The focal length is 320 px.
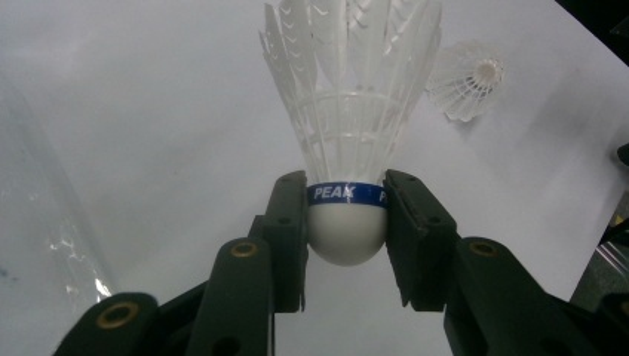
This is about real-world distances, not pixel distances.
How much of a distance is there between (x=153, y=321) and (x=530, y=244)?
0.940 ft

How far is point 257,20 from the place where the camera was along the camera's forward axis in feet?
0.862

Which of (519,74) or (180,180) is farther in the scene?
(519,74)

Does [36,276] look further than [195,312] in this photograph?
Yes

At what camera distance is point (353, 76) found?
0.076m

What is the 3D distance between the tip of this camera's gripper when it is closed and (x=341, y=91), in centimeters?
4.6

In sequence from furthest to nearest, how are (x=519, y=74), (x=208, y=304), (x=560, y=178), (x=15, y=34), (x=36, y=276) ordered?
(x=519, y=74), (x=560, y=178), (x=15, y=34), (x=36, y=276), (x=208, y=304)

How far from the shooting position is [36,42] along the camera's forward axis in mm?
205

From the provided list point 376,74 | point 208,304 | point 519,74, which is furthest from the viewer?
point 519,74

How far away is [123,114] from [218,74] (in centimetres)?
6.9

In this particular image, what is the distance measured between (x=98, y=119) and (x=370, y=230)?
0.193m

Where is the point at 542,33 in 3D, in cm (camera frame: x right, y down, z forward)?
(26.3, -16.8, 36.9)

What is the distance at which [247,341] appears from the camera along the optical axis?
48mm

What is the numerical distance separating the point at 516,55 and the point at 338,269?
1.009ft

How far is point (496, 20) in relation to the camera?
0.355 meters

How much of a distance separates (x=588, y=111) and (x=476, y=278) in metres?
0.391

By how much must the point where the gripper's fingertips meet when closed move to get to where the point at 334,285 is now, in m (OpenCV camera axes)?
(0.003, 0.060, 0.089)

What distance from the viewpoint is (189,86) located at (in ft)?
0.737

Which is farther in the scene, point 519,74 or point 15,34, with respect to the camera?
point 519,74

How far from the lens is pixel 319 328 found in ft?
0.626

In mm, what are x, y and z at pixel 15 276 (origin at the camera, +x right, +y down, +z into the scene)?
(-150, 49, 160)

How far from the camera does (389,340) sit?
7.86 inches

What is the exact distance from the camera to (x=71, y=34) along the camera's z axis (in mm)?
214

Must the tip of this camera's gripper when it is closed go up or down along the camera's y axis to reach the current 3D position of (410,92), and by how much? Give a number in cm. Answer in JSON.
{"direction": "up", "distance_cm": 2.9}

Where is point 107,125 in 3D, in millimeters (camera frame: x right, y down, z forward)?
(-129, -33, 199)

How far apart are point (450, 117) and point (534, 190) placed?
9.8 cm

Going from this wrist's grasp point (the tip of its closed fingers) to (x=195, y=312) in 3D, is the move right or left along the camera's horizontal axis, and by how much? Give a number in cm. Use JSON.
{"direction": "left", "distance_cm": 3.5}
